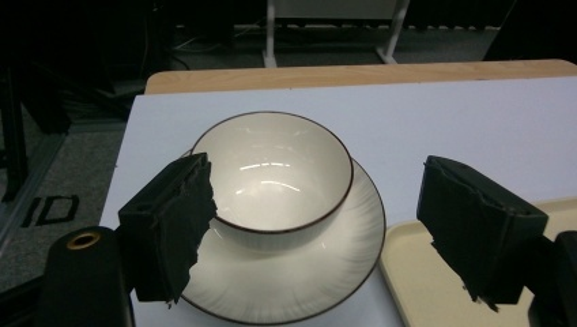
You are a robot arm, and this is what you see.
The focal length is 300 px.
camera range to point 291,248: 0.188 m
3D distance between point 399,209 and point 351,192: 0.052 m
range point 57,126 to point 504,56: 1.981 m
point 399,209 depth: 0.274 m
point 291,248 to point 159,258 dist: 0.131 m
